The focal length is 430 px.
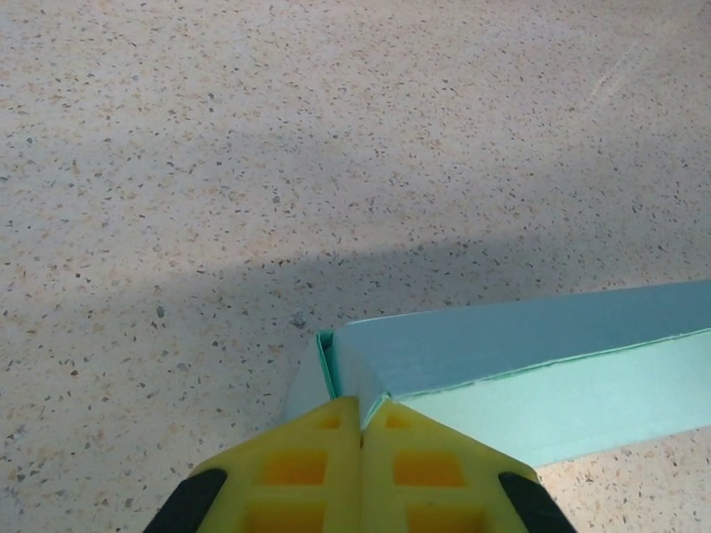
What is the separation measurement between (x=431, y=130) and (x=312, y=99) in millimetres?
83

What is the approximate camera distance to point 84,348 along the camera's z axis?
0.607 feet

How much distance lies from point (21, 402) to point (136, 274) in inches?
2.64

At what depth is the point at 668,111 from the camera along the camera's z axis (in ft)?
1.231

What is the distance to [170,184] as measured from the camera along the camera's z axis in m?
0.231

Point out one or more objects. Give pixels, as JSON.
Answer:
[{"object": "paper box", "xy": [523, 372]}]

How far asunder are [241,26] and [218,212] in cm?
15.6

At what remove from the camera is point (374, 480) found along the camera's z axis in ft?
0.199

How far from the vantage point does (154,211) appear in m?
0.221

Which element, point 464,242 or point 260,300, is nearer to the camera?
point 260,300

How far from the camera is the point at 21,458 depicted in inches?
6.42

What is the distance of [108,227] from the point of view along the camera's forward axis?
0.212 m

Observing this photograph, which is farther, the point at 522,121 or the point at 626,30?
the point at 626,30

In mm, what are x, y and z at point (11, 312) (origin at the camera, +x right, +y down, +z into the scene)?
(-149, 20, 185)

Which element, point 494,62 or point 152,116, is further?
point 494,62

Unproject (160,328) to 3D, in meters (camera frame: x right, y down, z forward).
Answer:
(-0.089, 0.028, 0.196)

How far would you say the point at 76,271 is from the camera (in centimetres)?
19.9

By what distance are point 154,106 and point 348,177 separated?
0.395 feet
